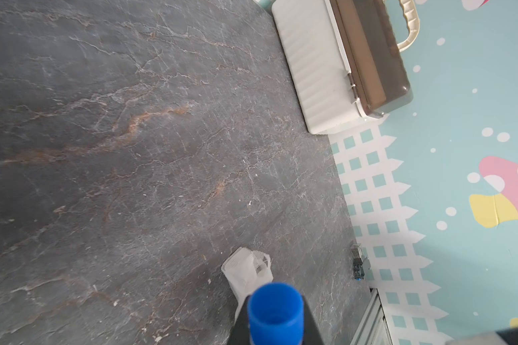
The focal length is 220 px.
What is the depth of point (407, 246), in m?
0.581
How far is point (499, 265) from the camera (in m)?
0.482
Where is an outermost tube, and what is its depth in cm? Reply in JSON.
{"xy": [275, 305], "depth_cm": 7.0}
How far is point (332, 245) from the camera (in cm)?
49.5
